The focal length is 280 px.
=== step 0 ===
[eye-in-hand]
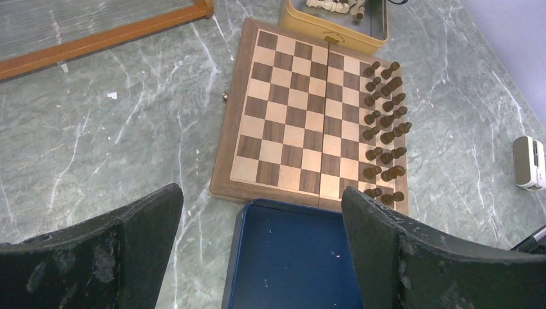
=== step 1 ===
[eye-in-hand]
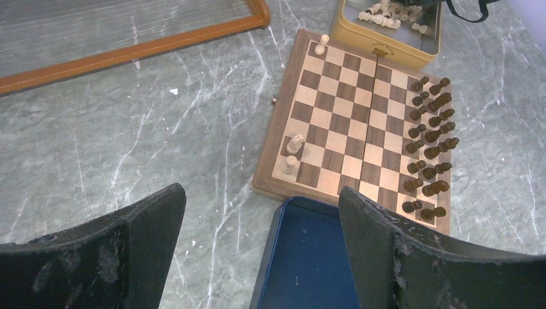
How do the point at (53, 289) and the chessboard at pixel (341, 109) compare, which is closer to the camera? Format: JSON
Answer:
{"result": "point at (53, 289)"}
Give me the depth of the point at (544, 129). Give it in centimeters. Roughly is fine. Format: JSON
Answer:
{"result_cm": 53}
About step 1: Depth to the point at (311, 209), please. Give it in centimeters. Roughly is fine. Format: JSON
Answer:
{"result_cm": 38}
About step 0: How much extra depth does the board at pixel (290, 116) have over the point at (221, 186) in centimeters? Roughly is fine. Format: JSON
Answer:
{"result_cm": 6}
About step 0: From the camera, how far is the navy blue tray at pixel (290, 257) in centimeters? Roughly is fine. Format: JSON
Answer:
{"result_cm": 36}
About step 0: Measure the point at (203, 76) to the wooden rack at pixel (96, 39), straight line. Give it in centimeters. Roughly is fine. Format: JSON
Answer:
{"result_cm": 15}
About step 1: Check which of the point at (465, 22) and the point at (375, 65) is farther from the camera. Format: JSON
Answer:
{"result": "point at (465, 22)"}
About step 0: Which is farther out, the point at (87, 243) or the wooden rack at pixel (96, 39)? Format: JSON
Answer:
{"result": "wooden rack at pixel (96, 39)"}
